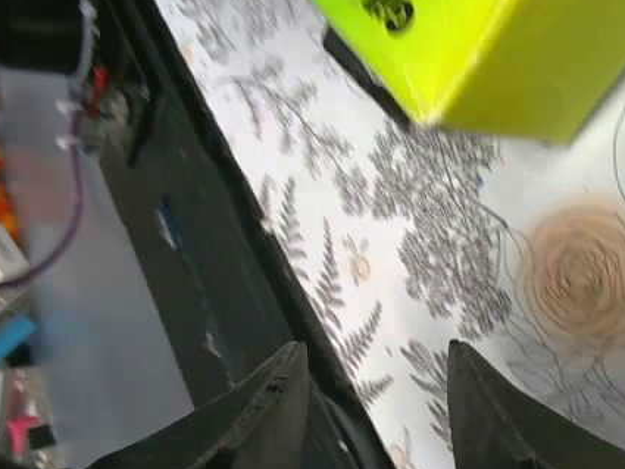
How far to go forward till I'm level with the box at x=494, y=28? (Unit: mm) Digits only. -> 24
Does the box at x=494, y=28 appear on the left or right relative to the tool tip? -> right
